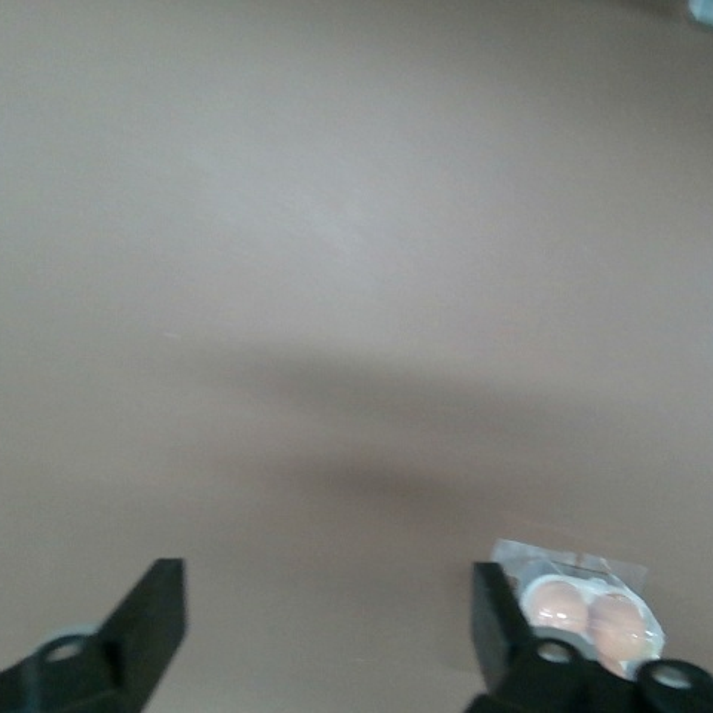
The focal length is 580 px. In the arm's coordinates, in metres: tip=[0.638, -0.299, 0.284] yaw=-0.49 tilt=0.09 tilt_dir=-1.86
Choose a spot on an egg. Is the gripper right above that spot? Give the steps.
Egg: pixel (554, 605)
Going straight down, the gripper lands at: (346, 378)
Offset right in the picture ≈ 0.159 m
Offset up in the picture ≈ -0.176 m
Picture right, in the arm's axes = (cos(yaw), sin(yaw)) = (cos(-0.49), sin(-0.49)) = (0.882, -0.471)
Picture up, in the arm's axes = (-sin(yaw), cos(yaw)) = (0.471, 0.882)
Move = offset right × picture right + offset up × picture up = 0.159 × (0.882, -0.471) + (-0.176) × (0.471, 0.882) = (0.057, -0.230) m
Goal = tip + move = (0.638, -0.299) + (0.057, -0.230) = (0.695, -0.529) m
Length of the move = √(0.057² + (-0.230)²) = 0.237 m
Lined up (within 0.02 m)? 0.237 ≥ 0.02, so no
